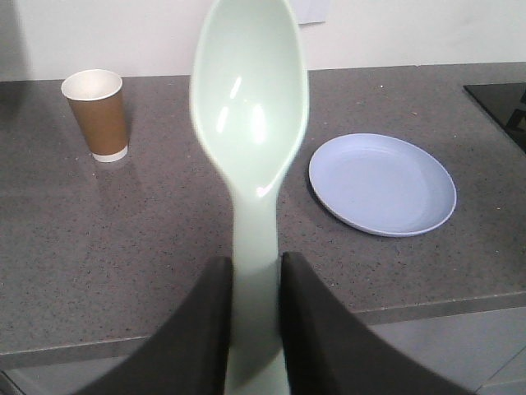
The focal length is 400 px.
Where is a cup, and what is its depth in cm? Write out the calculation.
Pixel: (92, 90)
Endpoints: (84, 70), (125, 155)
Size in the image = sqrt((125 - 84)^2 + (155 - 70)^2) = 94 px
Actual size ≈ 14.6 cm
Distance from the camera = focal length * actual size / size in the image = 400 * 14.6 / 94 = 62.1 cm
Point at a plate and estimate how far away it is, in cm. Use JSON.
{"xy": [376, 181], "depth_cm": 66.3}
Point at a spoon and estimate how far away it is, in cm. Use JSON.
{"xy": [249, 85], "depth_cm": 15.0}
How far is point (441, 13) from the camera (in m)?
0.888
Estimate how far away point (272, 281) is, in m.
0.088
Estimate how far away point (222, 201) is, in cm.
58.2
